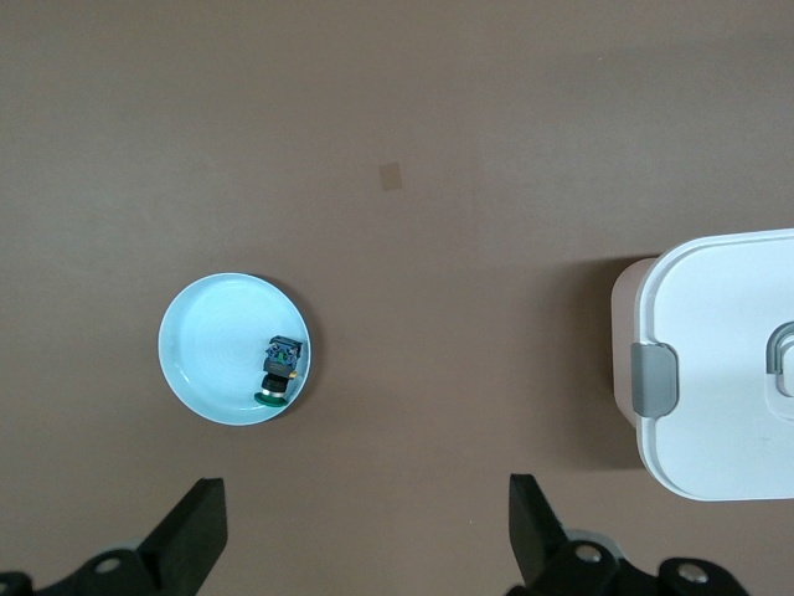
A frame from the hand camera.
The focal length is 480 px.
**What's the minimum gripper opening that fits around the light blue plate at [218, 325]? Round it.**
18 cm

